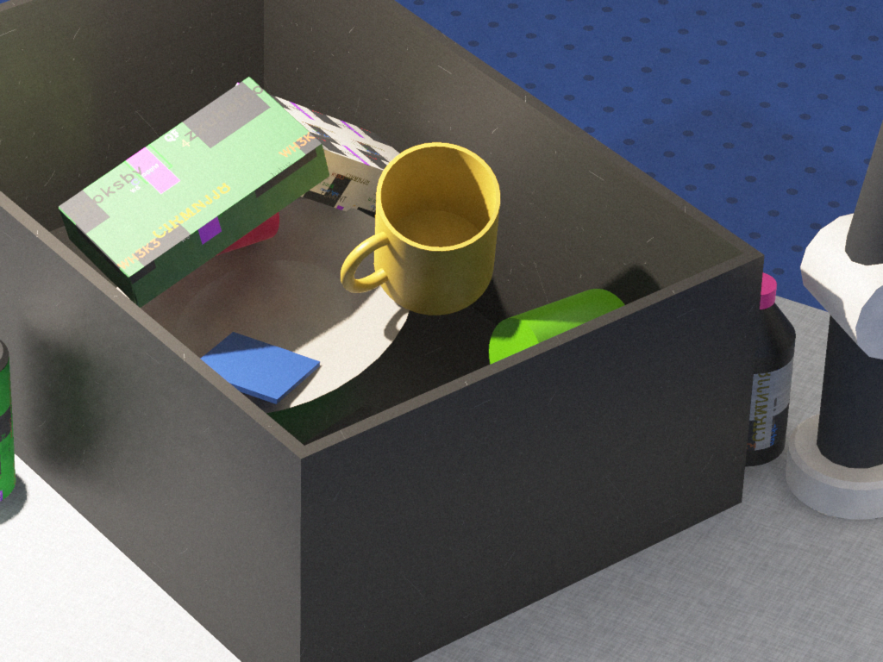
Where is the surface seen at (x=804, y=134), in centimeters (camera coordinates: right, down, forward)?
(41.9, -22.7, 425.1)

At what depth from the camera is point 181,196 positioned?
2.63 metres

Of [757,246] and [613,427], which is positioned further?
[757,246]

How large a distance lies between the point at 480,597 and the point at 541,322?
0.20m

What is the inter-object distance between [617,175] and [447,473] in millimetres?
312

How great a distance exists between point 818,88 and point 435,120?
1560 mm

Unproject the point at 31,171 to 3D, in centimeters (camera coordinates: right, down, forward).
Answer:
(-32.5, -12.7, 292.1)

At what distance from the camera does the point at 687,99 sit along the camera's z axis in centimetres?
430.5

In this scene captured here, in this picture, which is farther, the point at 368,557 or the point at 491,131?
the point at 491,131

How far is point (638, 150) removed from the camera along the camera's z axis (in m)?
4.21

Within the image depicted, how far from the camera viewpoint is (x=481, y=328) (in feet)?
9.42

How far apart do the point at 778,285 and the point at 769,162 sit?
0.809ft

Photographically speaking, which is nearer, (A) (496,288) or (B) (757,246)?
(A) (496,288)

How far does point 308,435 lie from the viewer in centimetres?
275.3

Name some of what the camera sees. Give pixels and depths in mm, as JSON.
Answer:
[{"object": "mug", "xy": [431, 230], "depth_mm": 2693}]

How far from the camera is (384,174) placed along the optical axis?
2.60 m

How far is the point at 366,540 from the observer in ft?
8.06

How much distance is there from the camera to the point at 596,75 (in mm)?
4344
